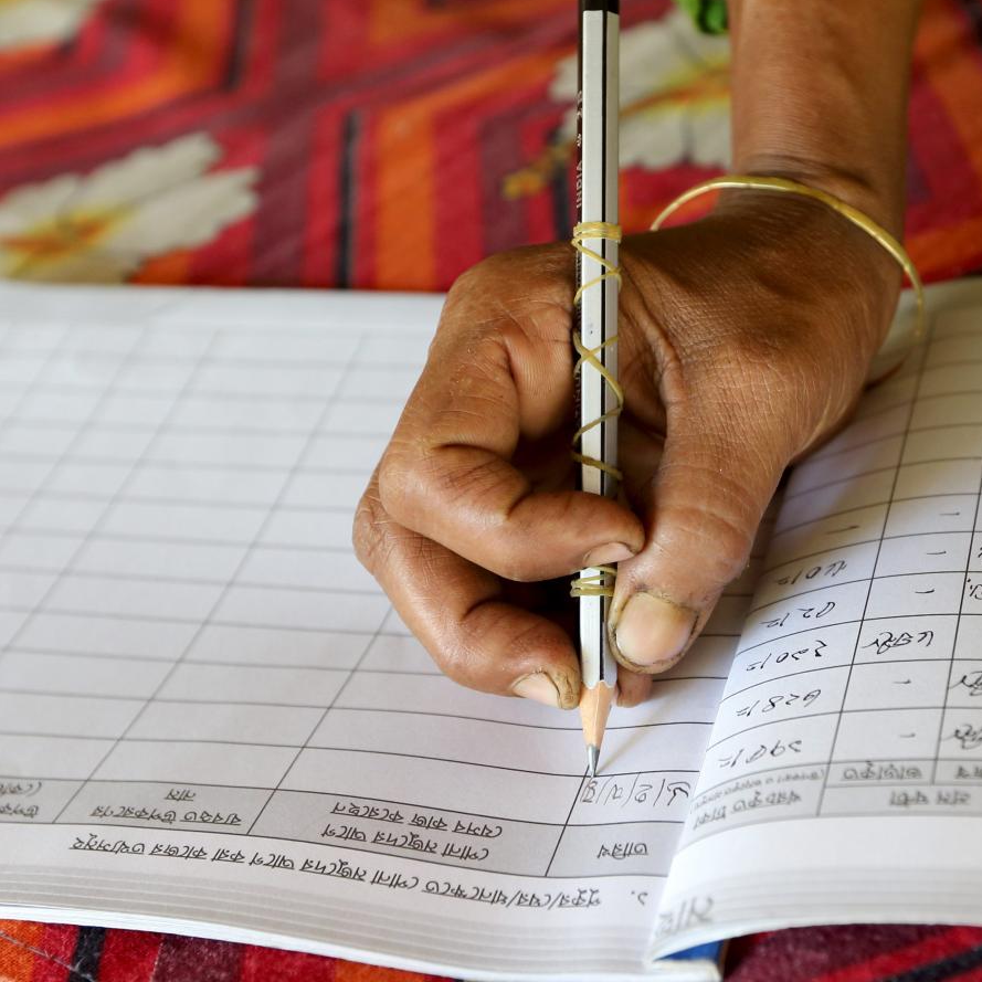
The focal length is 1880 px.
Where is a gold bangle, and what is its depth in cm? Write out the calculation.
Location: (832, 207)
Opposite edges: (710, 179), (925, 287)
Size in pixels = sqrt((925 - 710)^2 + (287 - 179)^2) = 241 px
Real size ≈ 5.4 cm
Distance from the camera = focal length * real size / size in pixels = 1880 * 5.4 / 241 = 42.1 cm
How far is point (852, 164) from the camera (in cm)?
45.4
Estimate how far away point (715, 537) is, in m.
0.371
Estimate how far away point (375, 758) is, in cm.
38.6
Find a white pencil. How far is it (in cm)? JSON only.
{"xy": [594, 340], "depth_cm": 37.5}
